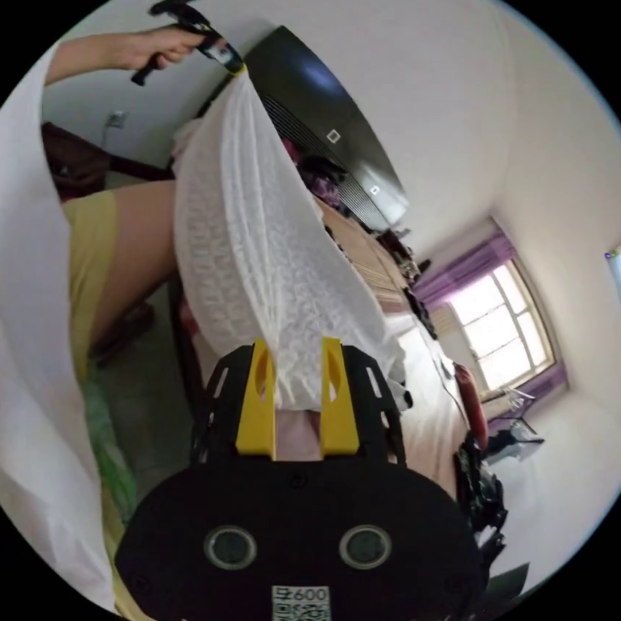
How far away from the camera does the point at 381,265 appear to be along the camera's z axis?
6.078 ft

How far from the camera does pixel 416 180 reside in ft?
9.12

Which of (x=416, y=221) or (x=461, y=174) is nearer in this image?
(x=461, y=174)

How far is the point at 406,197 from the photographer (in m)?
3.11

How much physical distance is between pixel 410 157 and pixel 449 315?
211.10 inches

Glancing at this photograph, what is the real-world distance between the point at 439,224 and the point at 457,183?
4.563ft

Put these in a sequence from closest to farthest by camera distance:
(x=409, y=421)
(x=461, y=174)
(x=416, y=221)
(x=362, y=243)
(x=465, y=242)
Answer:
(x=409, y=421), (x=362, y=243), (x=461, y=174), (x=416, y=221), (x=465, y=242)

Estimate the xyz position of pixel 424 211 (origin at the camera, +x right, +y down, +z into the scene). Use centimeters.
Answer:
(235.1, -203.0, 365.6)

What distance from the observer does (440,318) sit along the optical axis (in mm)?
6131

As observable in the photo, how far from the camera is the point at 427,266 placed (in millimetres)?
6219

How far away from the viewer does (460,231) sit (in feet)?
16.87

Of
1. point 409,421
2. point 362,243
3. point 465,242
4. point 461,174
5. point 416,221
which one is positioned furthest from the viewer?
point 465,242

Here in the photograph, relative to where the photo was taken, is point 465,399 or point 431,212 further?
point 431,212

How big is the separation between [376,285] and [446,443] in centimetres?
102.4

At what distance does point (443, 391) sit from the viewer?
1363 mm

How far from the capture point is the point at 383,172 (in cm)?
239.3

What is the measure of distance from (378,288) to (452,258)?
6360mm

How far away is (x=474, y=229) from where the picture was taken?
5.26 m

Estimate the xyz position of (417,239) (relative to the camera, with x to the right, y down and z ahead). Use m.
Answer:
(2.714, -1.795, 4.709)

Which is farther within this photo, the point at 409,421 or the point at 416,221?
the point at 416,221

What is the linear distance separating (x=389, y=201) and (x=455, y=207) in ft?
7.73

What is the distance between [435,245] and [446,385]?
5.28m

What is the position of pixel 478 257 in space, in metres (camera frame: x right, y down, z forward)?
(5.344, -1.689, 5.229)
